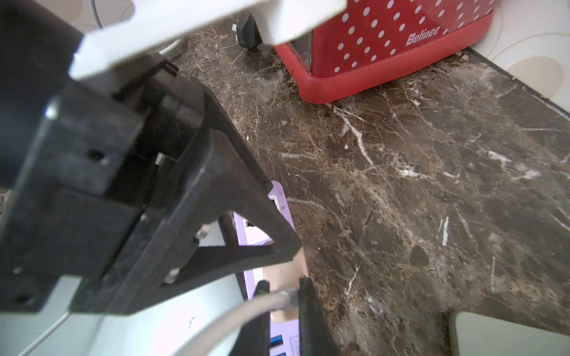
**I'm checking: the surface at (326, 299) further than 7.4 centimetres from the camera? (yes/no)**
yes

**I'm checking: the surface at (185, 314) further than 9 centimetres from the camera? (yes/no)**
yes

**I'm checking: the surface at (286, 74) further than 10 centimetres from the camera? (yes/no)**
yes

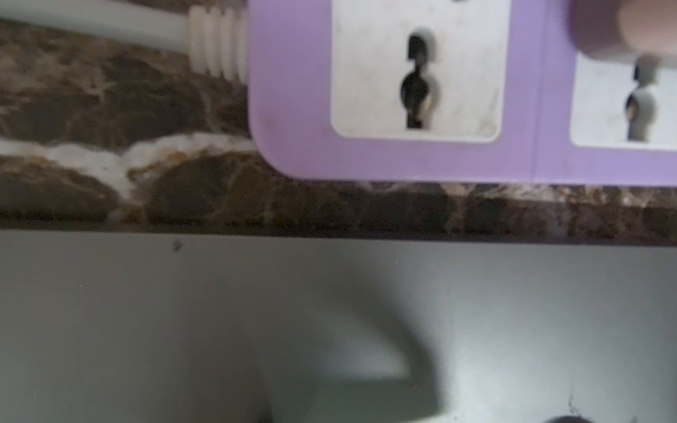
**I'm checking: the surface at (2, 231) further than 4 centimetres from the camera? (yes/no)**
yes

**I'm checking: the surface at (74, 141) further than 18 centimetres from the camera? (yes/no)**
no

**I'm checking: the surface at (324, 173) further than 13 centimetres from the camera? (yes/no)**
no

